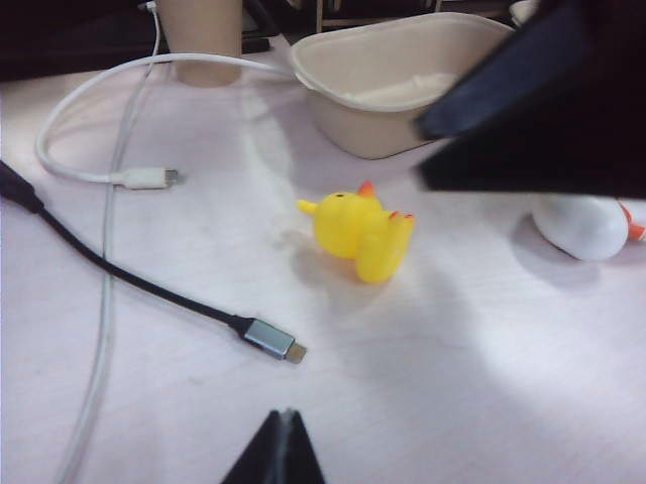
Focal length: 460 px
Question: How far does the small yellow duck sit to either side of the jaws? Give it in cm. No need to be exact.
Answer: 2cm to the right

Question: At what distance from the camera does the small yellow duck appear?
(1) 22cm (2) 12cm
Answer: 1

